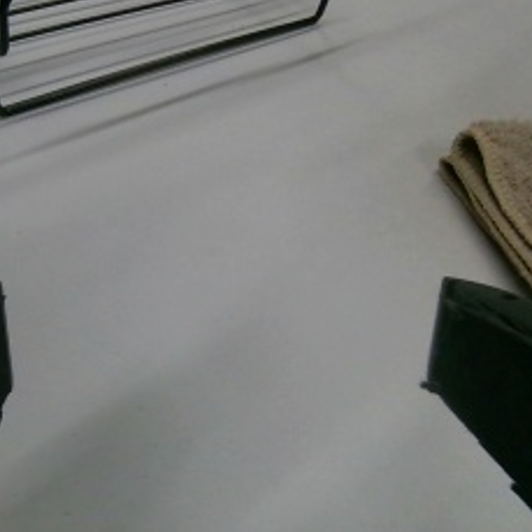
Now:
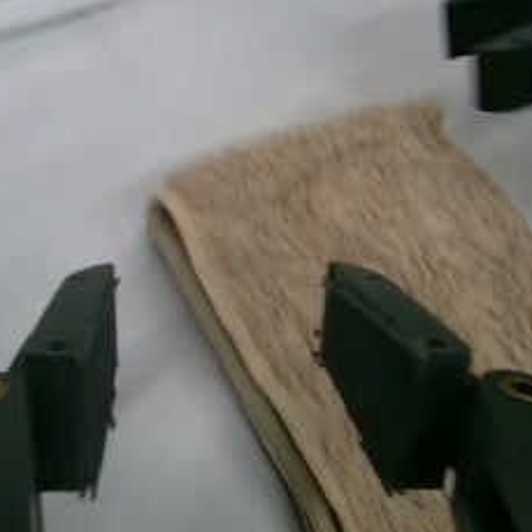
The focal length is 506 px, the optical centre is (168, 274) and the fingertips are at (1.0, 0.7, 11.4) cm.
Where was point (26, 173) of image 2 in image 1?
[334, 142]
